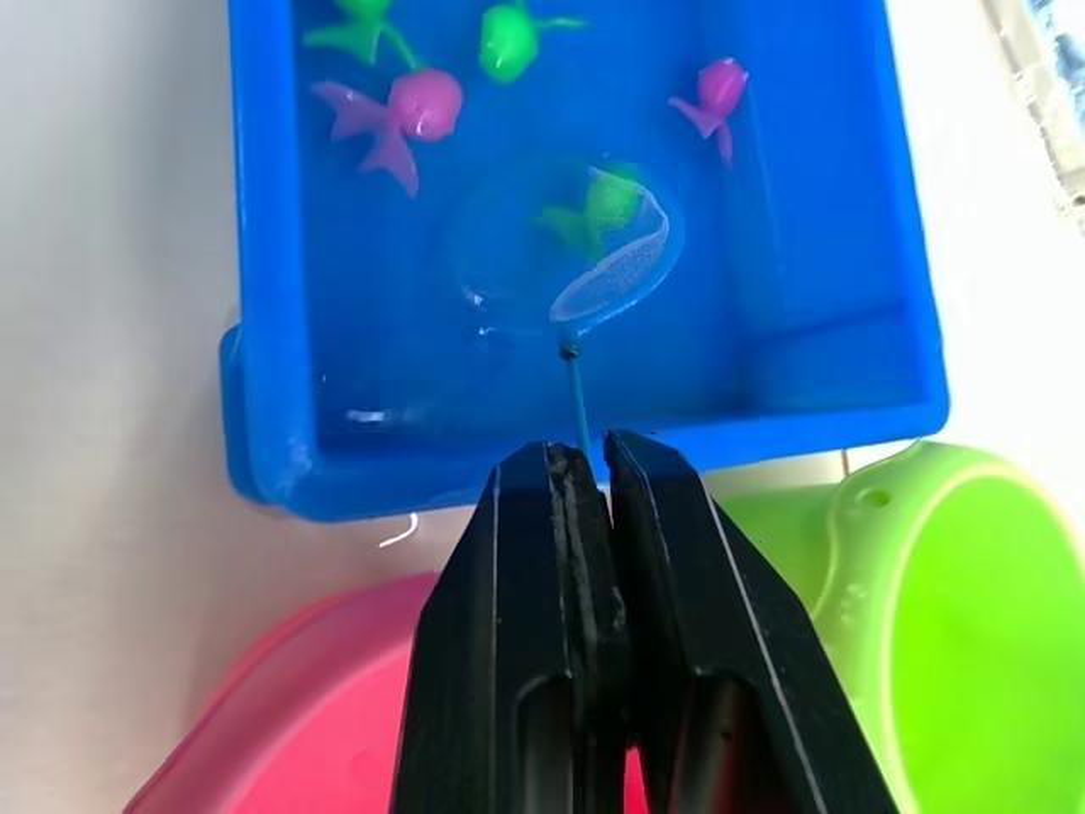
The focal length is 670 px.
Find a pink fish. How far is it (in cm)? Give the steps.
Location: (428, 97)
Edge pixels: (329, 82), (438, 140)
Size in the image = √((438 − 329)² + (140 − 82)²) = 123 px
Real size ≈ 3.2 cm
Depth = focal length × real size ÷ size in the image = 670 × 3.2 ÷ 123 = 17.4 cm
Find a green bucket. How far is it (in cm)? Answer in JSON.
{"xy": [992, 694], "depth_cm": 20.8}
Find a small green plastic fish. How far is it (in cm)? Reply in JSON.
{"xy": [511, 29], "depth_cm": 19.5}
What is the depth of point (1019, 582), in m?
0.202
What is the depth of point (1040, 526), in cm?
19.1
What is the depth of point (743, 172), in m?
0.241
